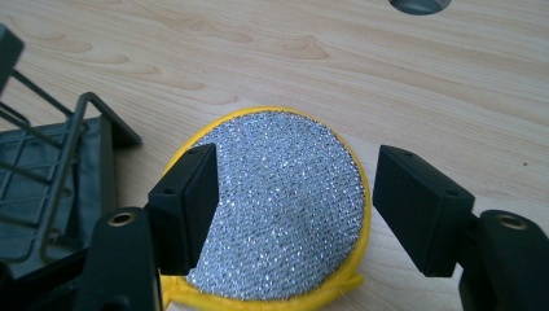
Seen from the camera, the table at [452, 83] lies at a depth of 19 cm.
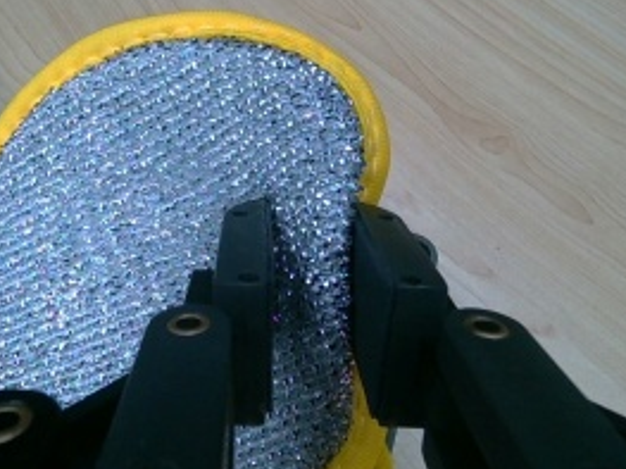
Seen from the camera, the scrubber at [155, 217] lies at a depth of 11 cm.
